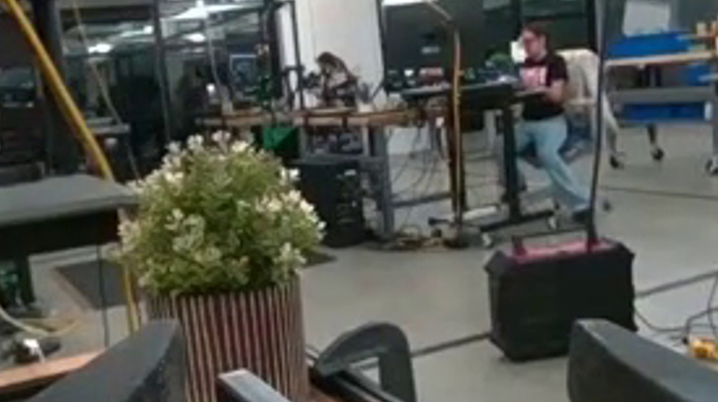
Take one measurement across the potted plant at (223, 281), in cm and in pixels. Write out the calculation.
Physical size ≈ 14.3 cm
Edges: (149, 311), (315, 246)
Apparent size = sqrt((315 - 149)^2 + (311 - 246)^2) = 178 px
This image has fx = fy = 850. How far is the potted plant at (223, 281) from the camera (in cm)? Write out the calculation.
Distance = focal length * physical size / apparent size = 850 * 14.3 / 178 = 68.3 cm
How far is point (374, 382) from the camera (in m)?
0.782
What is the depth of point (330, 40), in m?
5.440
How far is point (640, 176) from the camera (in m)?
6.046
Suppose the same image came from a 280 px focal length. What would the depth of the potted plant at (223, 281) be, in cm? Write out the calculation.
Distance = focal length * physical size / apparent size = 280 * 14.3 / 178 = 22.5 cm
